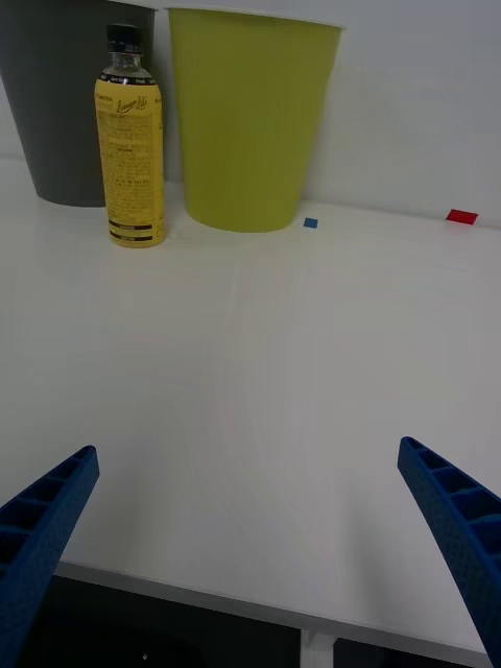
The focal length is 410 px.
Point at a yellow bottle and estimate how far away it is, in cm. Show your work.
Position in the image: (129, 145)
Endpoints: (98, 138), (162, 132)
Span in pixels = √((162 − 98)² + (138 − 132)²) = 64 px
Actual span ≈ 6.5 cm
Depth = focal length × actual span / span in pixels = 410 × 6.5 / 64 = 41.6 cm
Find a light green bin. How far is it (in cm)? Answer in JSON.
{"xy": [251, 115], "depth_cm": 44.4}
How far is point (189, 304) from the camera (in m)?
0.38
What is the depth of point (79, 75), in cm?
45.5
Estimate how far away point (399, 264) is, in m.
0.50
